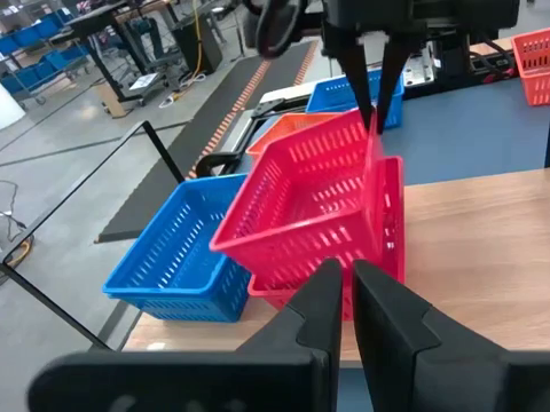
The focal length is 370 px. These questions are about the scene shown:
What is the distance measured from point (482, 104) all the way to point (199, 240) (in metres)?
0.443

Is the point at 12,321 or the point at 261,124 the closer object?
the point at 261,124

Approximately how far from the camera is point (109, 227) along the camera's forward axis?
95.29 inches

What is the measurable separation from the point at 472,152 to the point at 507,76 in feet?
0.664

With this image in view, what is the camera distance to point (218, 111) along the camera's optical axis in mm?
3040

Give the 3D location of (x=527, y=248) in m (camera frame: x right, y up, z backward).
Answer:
(0.205, -0.035, -0.281)

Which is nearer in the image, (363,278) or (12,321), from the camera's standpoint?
(363,278)

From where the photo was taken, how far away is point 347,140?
0.333 metres

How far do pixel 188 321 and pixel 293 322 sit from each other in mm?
321

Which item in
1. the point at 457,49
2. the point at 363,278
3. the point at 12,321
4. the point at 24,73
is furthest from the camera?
the point at 24,73

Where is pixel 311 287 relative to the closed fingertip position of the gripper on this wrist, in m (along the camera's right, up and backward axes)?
(-0.013, 0.002, 0.026)

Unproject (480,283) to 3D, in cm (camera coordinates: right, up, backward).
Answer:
(16.1, -6.1, -27.5)

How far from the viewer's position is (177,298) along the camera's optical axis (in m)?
0.308

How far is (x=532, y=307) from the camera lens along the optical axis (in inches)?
9.67

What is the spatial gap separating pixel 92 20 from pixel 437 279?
3965mm

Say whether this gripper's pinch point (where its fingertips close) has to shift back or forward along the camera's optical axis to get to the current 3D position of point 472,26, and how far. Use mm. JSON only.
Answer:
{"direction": "forward", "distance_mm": 124}

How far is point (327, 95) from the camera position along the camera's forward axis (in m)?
0.659

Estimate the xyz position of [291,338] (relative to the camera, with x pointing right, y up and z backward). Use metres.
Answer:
(0.003, -0.022, -0.060)

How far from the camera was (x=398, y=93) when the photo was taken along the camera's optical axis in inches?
22.30

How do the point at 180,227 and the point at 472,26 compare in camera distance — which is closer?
the point at 472,26

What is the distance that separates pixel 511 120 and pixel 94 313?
192.3 cm

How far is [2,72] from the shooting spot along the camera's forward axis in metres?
4.511

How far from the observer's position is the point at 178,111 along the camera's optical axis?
3.391 m

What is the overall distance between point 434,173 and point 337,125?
0.188 metres

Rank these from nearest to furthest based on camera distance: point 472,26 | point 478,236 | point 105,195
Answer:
point 472,26 → point 478,236 → point 105,195

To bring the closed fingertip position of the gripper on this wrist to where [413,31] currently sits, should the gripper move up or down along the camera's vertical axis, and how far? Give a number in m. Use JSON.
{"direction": "up", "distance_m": 0.140}

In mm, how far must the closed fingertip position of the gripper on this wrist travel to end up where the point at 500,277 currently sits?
228
